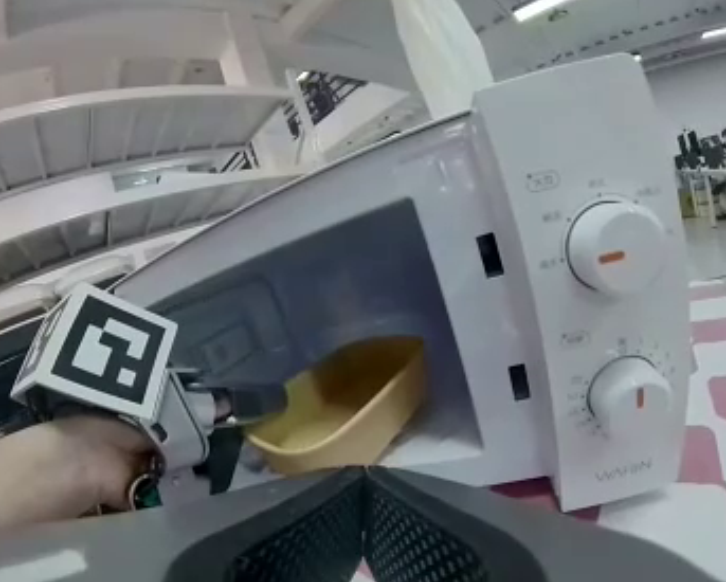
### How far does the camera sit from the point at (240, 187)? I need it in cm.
142.5

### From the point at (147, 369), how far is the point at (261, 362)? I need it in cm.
30.2

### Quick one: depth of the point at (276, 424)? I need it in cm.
26.1

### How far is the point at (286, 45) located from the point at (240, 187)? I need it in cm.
166.6

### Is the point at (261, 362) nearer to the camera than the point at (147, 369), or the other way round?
point at (147, 369)

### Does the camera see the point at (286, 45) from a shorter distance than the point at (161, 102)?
No

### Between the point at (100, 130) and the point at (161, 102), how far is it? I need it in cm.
30.1

